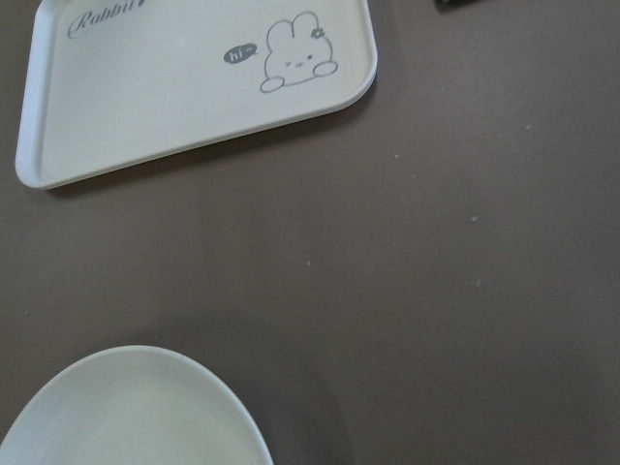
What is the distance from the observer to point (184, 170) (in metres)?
0.335

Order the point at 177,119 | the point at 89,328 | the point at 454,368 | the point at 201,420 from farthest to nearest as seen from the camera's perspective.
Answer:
the point at 177,119 → the point at 89,328 → the point at 201,420 → the point at 454,368

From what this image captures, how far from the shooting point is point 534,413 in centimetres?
22.6

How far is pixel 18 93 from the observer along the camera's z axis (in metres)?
0.419

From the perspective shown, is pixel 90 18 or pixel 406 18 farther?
pixel 90 18

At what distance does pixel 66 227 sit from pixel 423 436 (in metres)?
0.298

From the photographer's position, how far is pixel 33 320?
0.332 m

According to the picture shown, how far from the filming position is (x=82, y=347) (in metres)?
0.313

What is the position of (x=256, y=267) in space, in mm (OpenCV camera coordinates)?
(-36, 24, 294)

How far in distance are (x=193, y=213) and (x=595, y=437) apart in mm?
270

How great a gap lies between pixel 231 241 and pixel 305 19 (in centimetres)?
18.1

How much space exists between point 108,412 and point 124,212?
141 millimetres

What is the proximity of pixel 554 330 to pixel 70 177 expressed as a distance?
0.349 m

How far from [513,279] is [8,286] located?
36.4 cm

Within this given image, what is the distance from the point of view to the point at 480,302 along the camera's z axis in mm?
249

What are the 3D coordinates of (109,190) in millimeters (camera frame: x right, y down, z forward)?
(-157, -32, 350)

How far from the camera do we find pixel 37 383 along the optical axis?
0.315m

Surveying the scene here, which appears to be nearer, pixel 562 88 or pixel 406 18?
pixel 562 88

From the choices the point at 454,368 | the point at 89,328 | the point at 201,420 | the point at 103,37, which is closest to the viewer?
the point at 454,368

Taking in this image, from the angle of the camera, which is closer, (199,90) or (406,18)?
(406,18)

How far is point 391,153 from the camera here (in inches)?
11.48

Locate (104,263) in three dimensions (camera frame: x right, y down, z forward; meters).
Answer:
(-0.152, 0.024, 0.330)

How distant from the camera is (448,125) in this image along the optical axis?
287 millimetres
